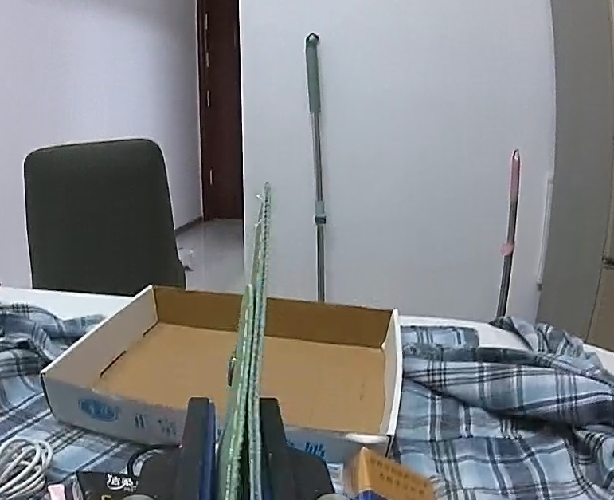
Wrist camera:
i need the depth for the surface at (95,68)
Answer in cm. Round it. 264
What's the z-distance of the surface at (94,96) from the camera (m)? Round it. 2.67
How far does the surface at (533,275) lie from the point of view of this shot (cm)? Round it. 142
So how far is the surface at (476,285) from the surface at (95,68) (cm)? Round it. 245
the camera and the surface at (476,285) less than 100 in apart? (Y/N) Y
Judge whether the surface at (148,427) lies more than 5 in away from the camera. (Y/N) Y
